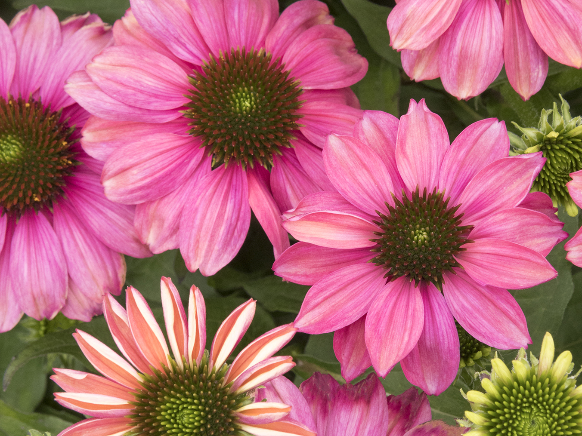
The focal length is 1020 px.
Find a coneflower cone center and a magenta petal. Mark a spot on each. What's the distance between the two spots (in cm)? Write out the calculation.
Coneflower cone center: at (243, 108), depth ≈ 30.1 cm
Magenta petal: at (346, 426), depth ≈ 27.9 cm
Offset across the image ≈ 9.6 cm
Depth offset = 30.1 − 27.9 = 2.2 cm
Total distance = √(offset across the image² + depth offset²) = √(9.6² + 2.2²) = 9.8 cm
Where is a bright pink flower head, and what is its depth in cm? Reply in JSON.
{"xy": [217, 110], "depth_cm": 30.1}
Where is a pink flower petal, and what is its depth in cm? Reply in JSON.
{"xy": [472, 46], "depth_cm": 29.0}
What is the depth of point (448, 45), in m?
0.292
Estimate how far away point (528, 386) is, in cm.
25.3
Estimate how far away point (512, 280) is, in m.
0.263
